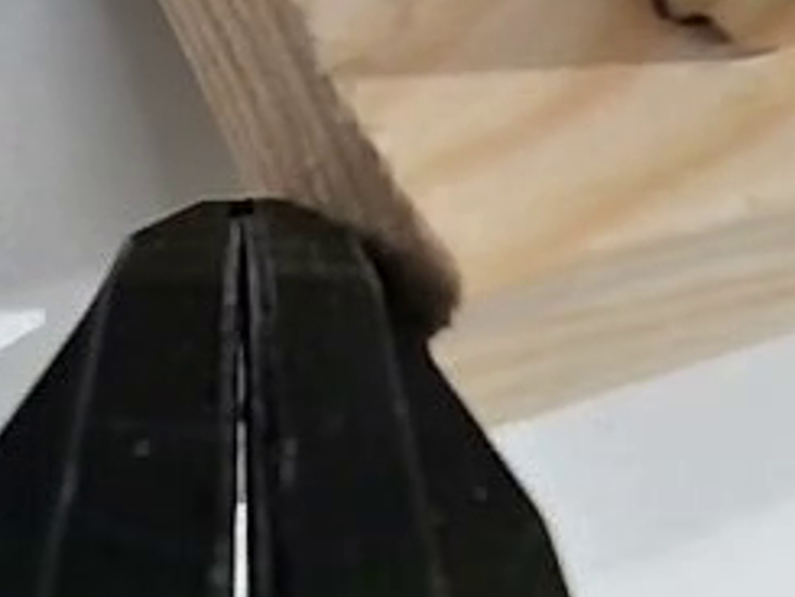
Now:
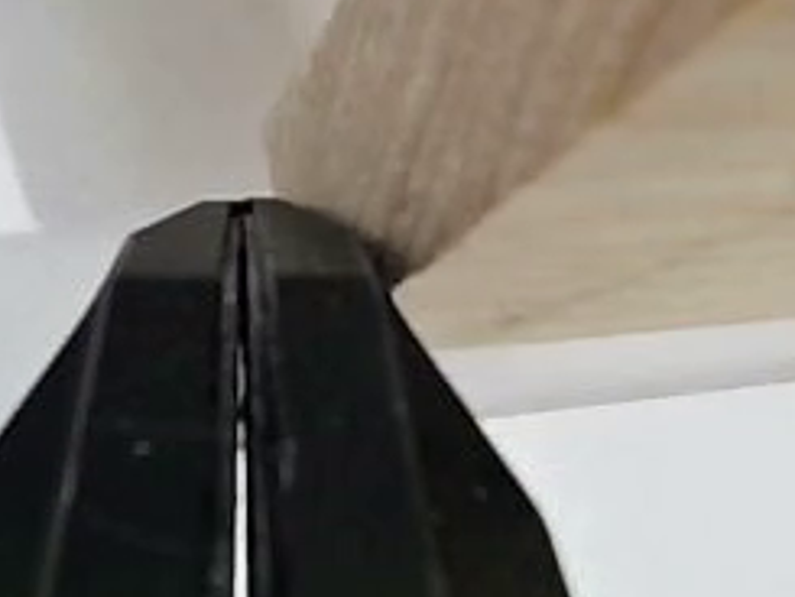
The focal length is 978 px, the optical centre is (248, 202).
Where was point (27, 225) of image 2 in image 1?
out of view
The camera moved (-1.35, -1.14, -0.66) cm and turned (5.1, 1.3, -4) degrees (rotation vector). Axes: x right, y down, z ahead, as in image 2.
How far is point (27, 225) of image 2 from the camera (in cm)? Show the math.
Same point in image 1: out of view, so can't triangulate
Depth: about 14.0 cm
